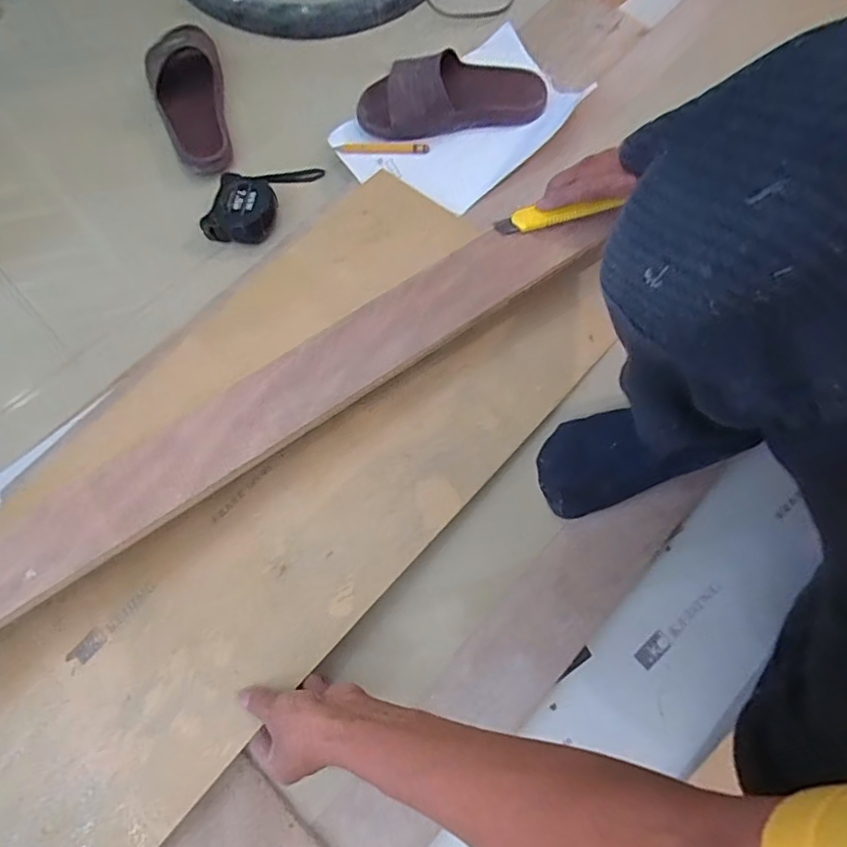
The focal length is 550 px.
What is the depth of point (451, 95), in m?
0.67
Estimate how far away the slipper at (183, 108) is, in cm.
74.6
